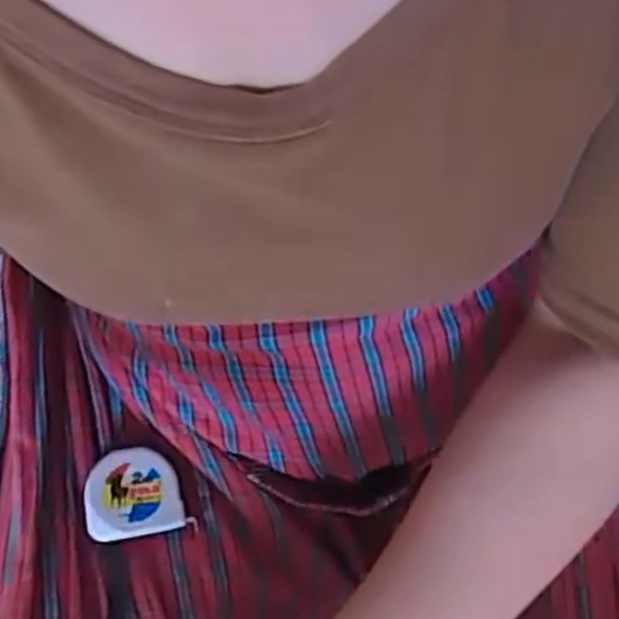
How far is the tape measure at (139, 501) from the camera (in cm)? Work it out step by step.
Edges: (84, 517), (195, 518)
Physical size ≈ 6.5 cm
Size in pixels = sqrt((195 - 84)^2 + (518 - 517)^2) = 111 px
Focal length ≈ 770 px
Distance = focal length * physical size / size in pixels = 770 * 6.5 / 111 = 45.1 cm
